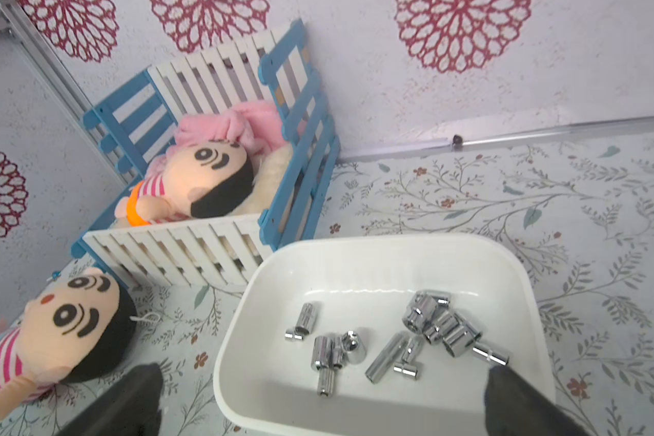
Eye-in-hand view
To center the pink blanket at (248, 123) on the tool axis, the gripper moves 10.9 cm to the left and 5.4 cm down.
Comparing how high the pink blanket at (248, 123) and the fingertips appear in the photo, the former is higher.
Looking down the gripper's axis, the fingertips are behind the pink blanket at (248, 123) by 42.7 cm.
